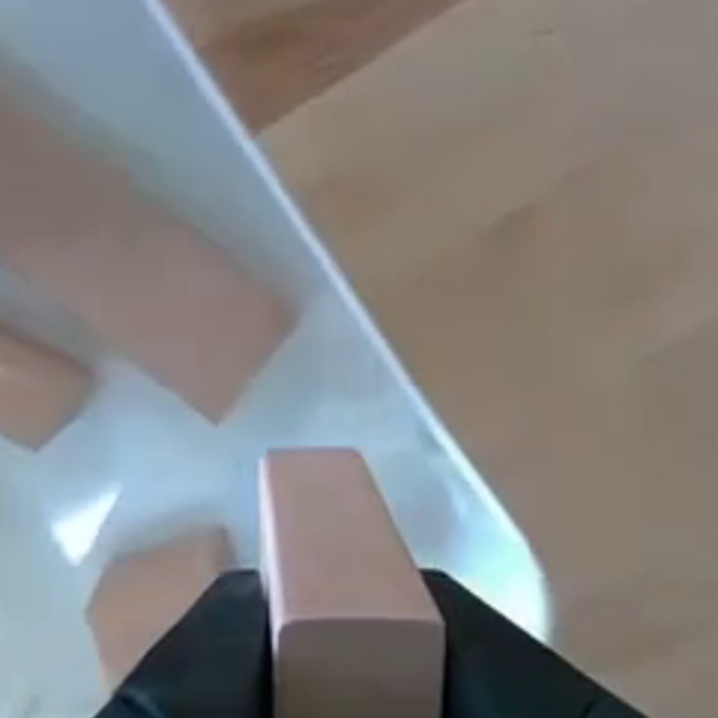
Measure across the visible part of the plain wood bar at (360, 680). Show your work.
True span: about 1.4 cm
Edge pixels: (274, 683), (444, 678)
Span in the image = sqrt((444 - 274)^2 + (683 - 678)^2) = 170 px
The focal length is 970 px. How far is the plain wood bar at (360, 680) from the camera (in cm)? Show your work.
Distance from the camera = focal length * true span / span in the image = 970 * 1.4 / 170 = 8.0 cm
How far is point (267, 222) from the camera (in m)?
0.22
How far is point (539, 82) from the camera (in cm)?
20.8
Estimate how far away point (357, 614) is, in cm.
8.0
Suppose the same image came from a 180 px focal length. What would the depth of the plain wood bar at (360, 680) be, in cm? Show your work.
Distance from the camera = focal length * true span / span in the image = 180 * 1.4 / 170 = 1.5 cm
